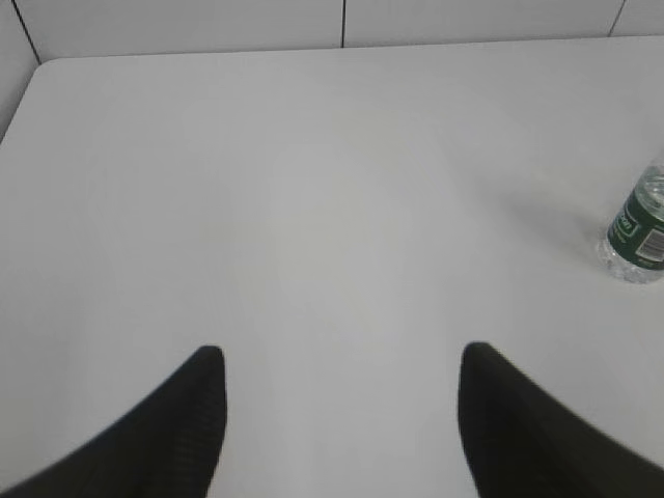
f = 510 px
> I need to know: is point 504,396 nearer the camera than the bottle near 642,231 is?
yes
